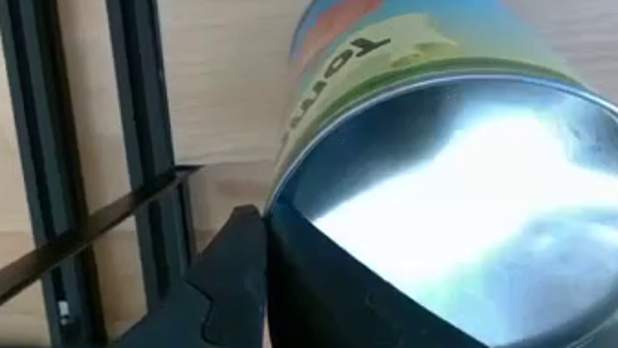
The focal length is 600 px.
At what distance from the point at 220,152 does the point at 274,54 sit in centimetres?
4.2

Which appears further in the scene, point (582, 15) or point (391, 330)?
point (582, 15)

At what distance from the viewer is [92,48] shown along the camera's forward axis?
0.260 m

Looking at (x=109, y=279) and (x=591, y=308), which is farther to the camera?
(x=109, y=279)

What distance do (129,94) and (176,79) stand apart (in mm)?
40

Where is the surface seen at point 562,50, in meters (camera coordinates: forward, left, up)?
(0.194, -0.076, 0.038)

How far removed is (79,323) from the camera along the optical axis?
0.276m

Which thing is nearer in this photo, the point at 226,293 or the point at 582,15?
the point at 226,293

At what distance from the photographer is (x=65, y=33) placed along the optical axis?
25.9cm

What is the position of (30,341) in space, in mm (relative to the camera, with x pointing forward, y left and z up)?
(308, 151, -92)

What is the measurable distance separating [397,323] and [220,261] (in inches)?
0.98

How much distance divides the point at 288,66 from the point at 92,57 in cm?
11.4

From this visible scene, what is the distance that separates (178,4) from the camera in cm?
20.5

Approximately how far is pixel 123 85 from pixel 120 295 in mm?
109

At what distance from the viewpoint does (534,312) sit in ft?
0.422

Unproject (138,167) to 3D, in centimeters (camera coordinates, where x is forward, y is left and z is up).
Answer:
(25.2, 7.5, 0.3)

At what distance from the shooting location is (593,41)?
19.2 cm

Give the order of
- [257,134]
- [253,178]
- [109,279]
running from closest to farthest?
1. [257,134]
2. [253,178]
3. [109,279]

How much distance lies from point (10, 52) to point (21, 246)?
0.106 metres

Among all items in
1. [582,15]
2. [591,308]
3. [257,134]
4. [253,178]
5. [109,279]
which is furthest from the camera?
[109,279]

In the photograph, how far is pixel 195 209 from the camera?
0.899 feet

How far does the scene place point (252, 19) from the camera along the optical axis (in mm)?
203

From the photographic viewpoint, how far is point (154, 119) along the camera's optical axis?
9.59 inches
